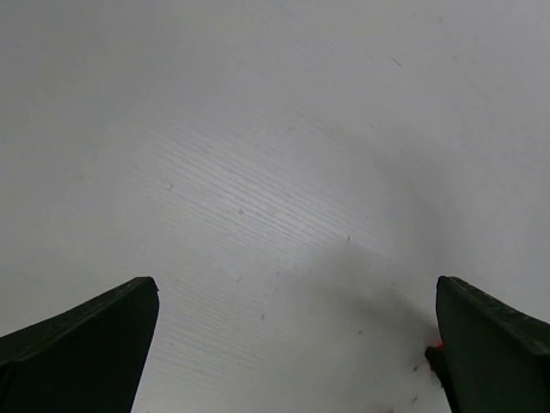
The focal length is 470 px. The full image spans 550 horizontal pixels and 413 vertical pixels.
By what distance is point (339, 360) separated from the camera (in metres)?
0.349

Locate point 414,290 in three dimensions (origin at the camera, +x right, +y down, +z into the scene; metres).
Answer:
(0.117, 0.070, 0.383)

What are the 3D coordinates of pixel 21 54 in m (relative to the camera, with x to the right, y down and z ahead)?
(-0.133, -0.080, 0.263)

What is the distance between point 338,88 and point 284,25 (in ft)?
0.191

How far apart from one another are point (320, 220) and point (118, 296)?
22.9cm

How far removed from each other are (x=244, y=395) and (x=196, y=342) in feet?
0.173

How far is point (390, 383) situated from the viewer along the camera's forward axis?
0.370m

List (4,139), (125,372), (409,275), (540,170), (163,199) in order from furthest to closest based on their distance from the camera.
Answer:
(540,170) → (409,275) → (163,199) → (4,139) → (125,372)

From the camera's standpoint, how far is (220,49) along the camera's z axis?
0.311m

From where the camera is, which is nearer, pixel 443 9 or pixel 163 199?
pixel 163 199

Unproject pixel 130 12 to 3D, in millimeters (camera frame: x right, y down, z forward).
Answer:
(-84, -113, 288)

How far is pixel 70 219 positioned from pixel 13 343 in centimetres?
18.7

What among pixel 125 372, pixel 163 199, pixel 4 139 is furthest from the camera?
pixel 163 199

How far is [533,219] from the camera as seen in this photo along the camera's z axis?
454 millimetres

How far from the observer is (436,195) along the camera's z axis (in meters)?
0.394

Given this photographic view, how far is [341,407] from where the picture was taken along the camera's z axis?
34.9cm

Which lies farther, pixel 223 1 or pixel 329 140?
pixel 329 140

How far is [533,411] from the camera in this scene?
0.080 meters

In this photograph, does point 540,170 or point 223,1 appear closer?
point 223,1

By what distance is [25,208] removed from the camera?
0.858ft

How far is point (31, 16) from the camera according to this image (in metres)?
0.266

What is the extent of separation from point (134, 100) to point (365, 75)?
0.174 metres
